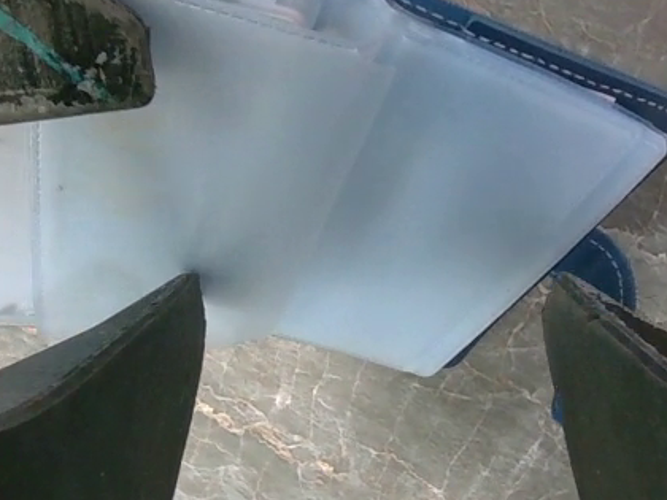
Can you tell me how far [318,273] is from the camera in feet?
0.50

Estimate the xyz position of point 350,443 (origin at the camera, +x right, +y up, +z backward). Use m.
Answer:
(0.006, -0.059, -0.212)

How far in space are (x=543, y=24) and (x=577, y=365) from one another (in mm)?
111

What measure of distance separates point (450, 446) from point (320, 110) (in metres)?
0.12

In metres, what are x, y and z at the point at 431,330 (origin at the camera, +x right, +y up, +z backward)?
(0.024, -0.019, -0.165)

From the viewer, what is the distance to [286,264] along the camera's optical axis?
14.8 centimetres

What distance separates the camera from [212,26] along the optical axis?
0.11 m

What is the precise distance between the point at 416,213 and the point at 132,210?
5.5cm

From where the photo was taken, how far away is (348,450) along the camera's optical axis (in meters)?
0.21

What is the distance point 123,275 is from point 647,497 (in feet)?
0.34

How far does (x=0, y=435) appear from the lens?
0.07m

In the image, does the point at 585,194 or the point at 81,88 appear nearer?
the point at 81,88

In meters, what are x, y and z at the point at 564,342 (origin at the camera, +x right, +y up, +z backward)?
(0.045, -0.018, -0.132)

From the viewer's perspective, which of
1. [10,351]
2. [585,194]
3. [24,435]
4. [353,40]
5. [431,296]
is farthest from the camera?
[10,351]

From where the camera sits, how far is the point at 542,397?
0.643ft

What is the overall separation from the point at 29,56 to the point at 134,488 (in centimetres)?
6.5

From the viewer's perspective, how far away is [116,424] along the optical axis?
0.10m

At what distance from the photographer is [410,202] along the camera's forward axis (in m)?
0.14

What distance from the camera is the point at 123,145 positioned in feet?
0.40

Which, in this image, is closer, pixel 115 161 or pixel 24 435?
pixel 24 435

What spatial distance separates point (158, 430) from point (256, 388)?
0.329ft

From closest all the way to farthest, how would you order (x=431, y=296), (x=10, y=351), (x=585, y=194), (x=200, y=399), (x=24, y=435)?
(x=24, y=435)
(x=585, y=194)
(x=431, y=296)
(x=200, y=399)
(x=10, y=351)
